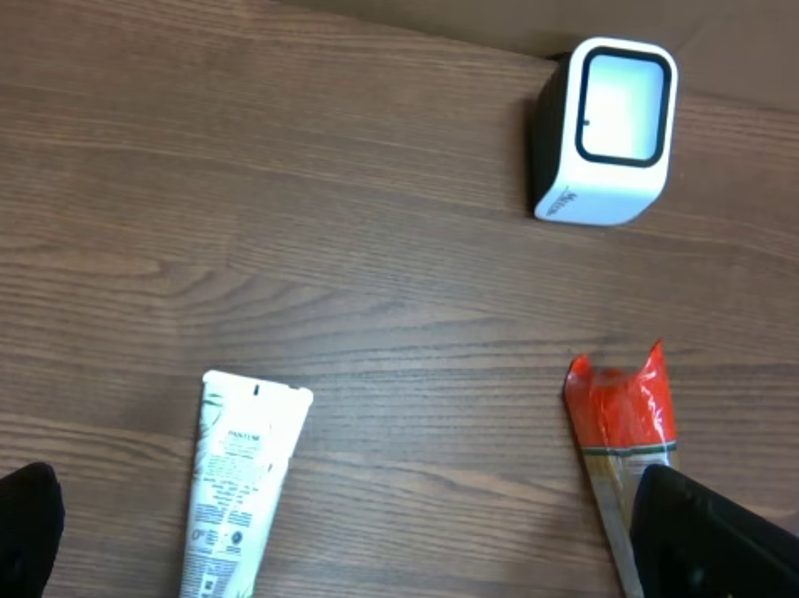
Is 0.4 meters more than the distance from the fingertips to the cream tube near (x=253, y=412)?
Answer: Yep.
